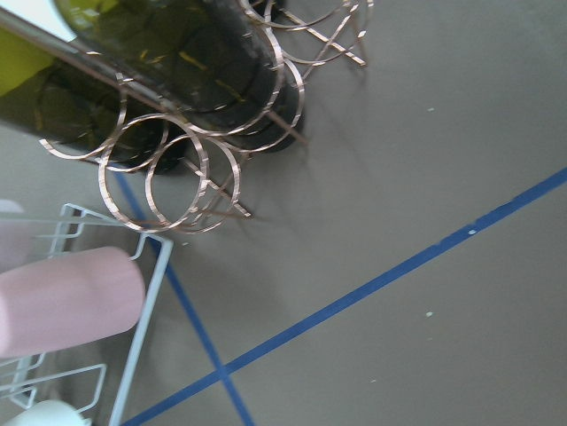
Query: how far is it the surface at (279, 384) to the surface at (71, 15)
a: 61 cm b: 33 cm
Result: b: 33 cm
Query: Work out how far the surface at (407, 242) is from the camera's viewpoint.
a: 35 cm b: 75 cm c: 17 cm
Result: a: 35 cm
Query: Assess if the surface at (429, 242) is at a larger distance from the camera than the surface at (71, 15).
a: Yes b: No
Result: a: Yes
Query: please estimate depth for the surface at (15, 76)
a: 13 cm b: 7 cm c: 25 cm
Result: c: 25 cm
Query: Tell me if the surface at (154, 323) is farther away than the surface at (450, 136).
a: Yes b: No
Result: a: Yes
Query: How far is the surface at (279, 384) from where the picture was taken?
a: 137 cm b: 38 cm c: 20 cm d: 72 cm
Result: b: 38 cm
Query: How much distance lies between the surface at (450, 136) and the surface at (429, 242), point to point?
a: 4 cm b: 9 cm c: 6 cm
Result: b: 9 cm
